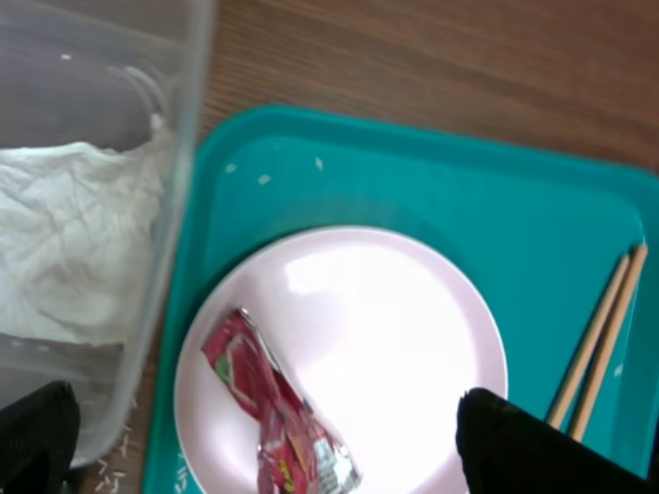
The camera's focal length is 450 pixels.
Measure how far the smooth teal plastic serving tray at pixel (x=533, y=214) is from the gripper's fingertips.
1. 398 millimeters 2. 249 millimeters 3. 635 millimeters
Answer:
2.
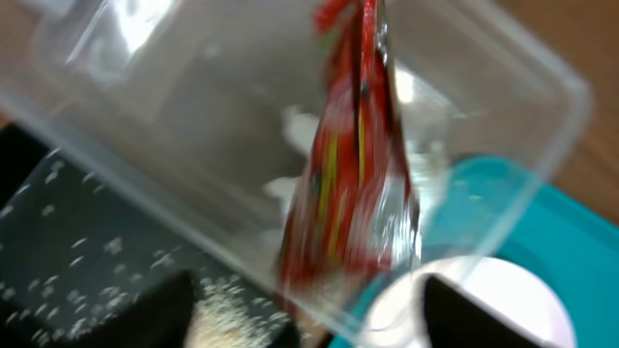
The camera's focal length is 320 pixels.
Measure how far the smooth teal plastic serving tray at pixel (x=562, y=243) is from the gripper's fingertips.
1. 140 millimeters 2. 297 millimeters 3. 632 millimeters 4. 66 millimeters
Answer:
2.
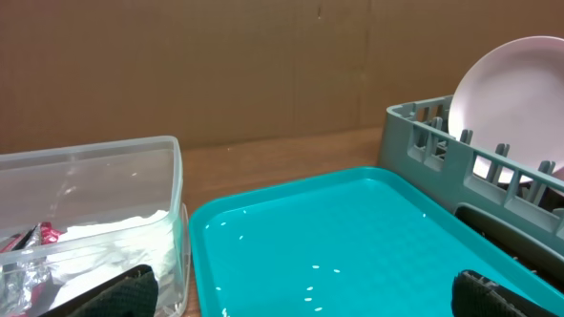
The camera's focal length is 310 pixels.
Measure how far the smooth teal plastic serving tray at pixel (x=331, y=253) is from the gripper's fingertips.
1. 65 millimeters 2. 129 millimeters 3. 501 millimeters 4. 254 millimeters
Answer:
4.
